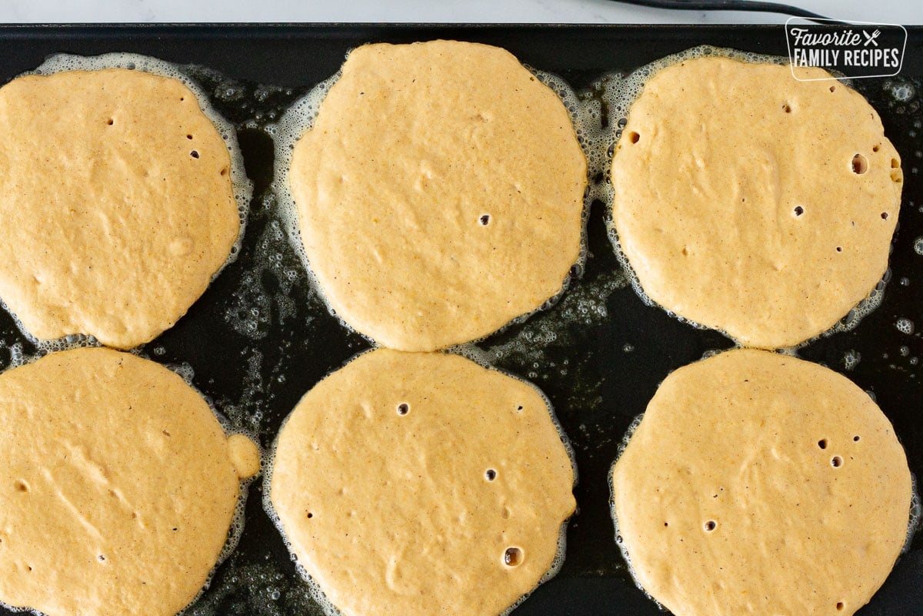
How wide do my fingers need to spread to hold the round pancake @ (438,193) (meters)? No need to be exact.
roughly 0.11 m
